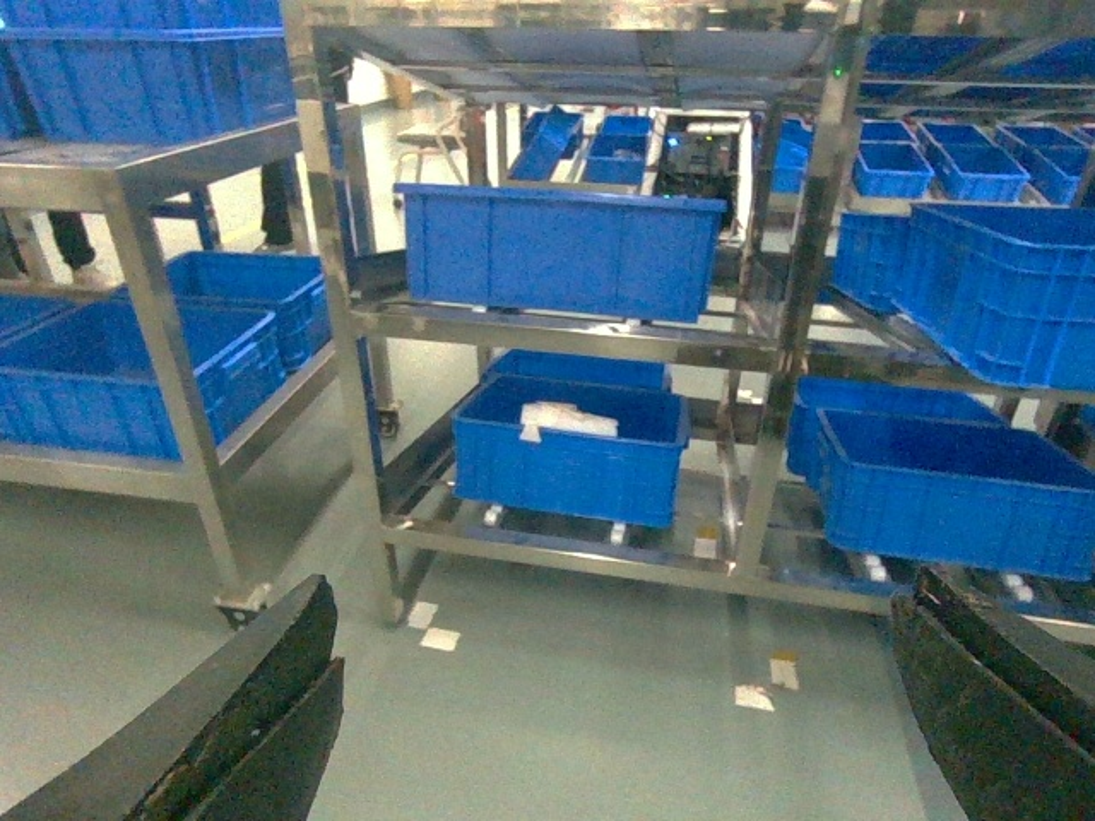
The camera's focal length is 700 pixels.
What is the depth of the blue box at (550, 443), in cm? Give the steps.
Real span ≈ 40.9 cm
Endpoints: (453, 430), (679, 462)
Span in pixels = √((679 - 453)² + (462 - 430)²) = 228 px
Depth = focal length × real span / span in pixels = 700 × 40.9 / 228 = 125.6 cm
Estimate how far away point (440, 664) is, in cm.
132.4
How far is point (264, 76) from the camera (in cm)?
128.9
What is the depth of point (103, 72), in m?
1.14
